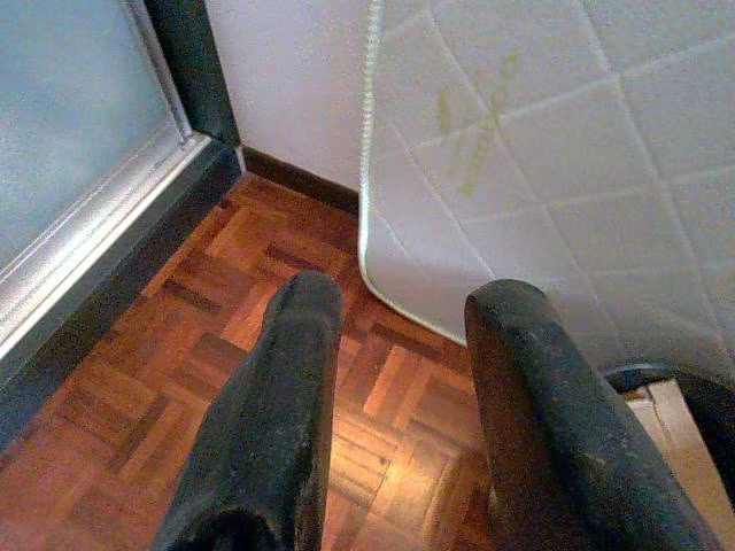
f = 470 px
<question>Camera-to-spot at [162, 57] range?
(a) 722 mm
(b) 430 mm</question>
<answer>(a)</answer>
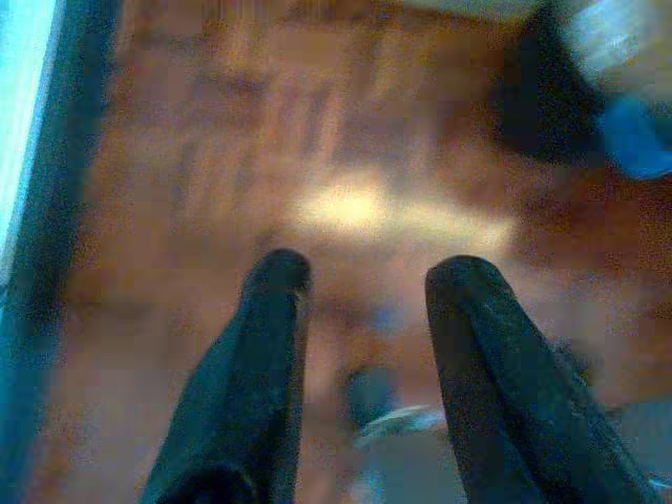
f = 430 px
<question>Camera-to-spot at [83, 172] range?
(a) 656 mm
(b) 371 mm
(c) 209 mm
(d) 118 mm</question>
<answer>(a)</answer>
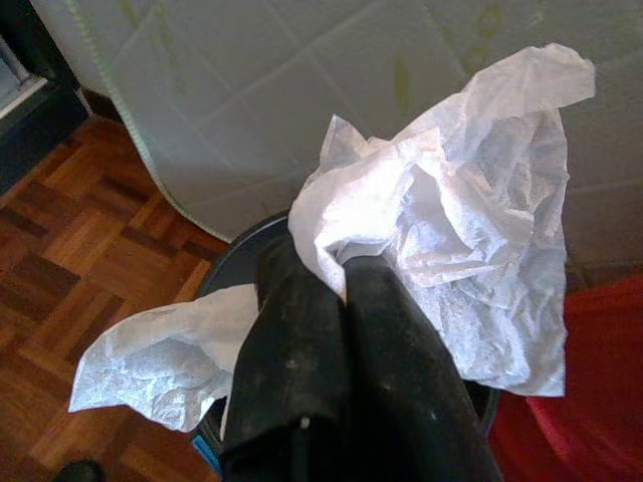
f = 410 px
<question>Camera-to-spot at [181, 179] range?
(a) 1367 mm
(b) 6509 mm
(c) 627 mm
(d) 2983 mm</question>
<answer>(c)</answer>
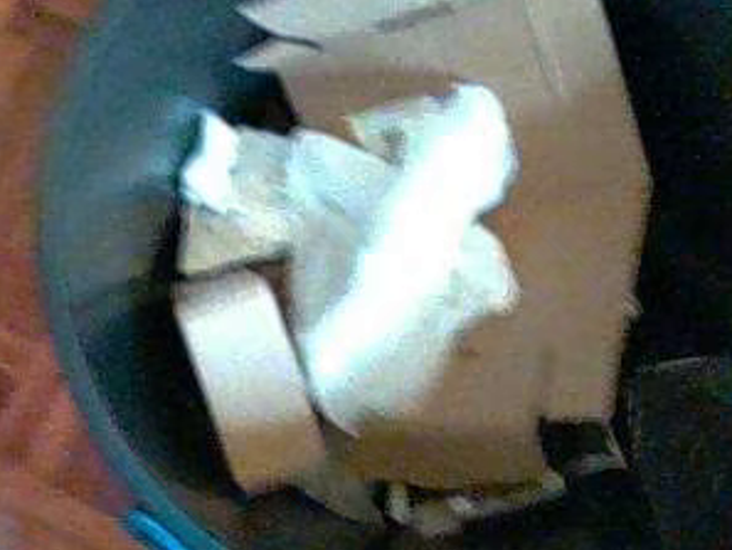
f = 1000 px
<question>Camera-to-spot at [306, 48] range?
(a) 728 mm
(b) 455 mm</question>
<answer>(b)</answer>
